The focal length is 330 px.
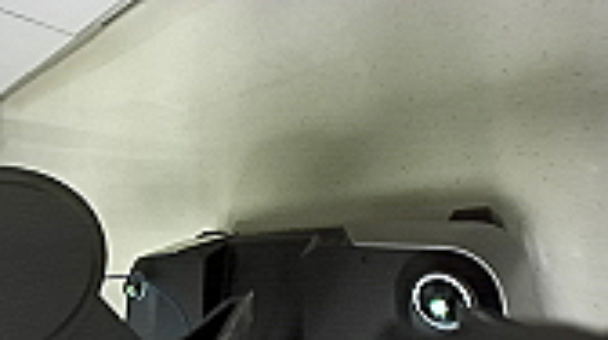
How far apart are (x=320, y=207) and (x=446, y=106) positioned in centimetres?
33.1

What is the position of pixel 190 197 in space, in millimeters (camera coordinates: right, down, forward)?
(-335, 81, 969)

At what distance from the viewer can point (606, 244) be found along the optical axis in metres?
0.47

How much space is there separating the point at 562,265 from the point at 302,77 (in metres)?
0.61

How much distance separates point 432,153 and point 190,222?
69.7cm

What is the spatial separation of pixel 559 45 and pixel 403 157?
30.3 cm

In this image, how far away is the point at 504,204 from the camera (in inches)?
21.53

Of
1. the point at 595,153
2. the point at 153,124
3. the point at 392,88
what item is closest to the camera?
the point at 595,153

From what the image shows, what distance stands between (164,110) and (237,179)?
0.40 meters

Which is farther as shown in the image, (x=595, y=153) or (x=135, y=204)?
(x=135, y=204)

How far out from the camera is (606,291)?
1.543ft

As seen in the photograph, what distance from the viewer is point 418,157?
63.1cm

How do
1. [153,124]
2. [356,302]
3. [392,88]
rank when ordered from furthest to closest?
[153,124], [392,88], [356,302]

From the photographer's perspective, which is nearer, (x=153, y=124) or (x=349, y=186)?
(x=349, y=186)

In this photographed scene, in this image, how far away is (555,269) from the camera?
0.50 meters

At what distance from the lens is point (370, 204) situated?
0.67m

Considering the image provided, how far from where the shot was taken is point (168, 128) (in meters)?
1.05

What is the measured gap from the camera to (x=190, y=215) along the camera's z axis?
3.161 ft

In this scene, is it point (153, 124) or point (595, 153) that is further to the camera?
point (153, 124)

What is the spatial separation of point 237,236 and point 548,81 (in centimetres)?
58.2

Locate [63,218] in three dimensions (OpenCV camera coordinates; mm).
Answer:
(-205, 42, 279)

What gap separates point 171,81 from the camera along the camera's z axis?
3.451ft

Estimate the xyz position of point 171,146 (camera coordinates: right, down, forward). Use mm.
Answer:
(-414, -74, 1031)
